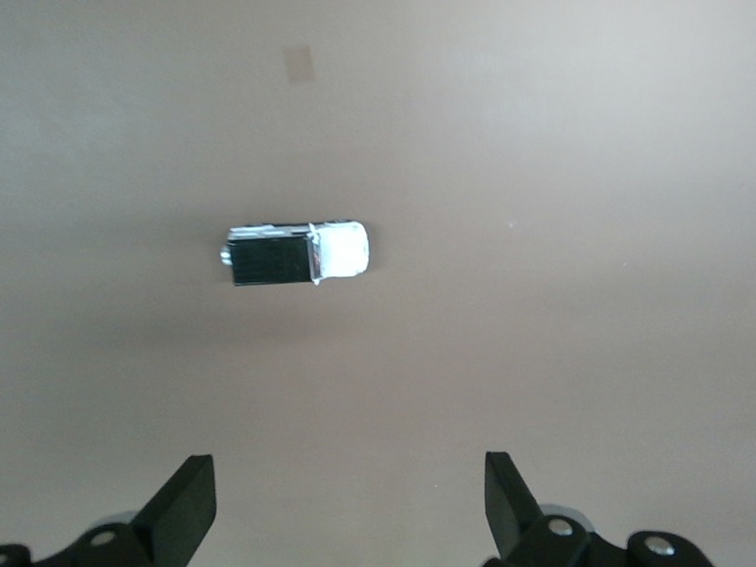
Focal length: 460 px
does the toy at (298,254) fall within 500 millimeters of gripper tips Yes.
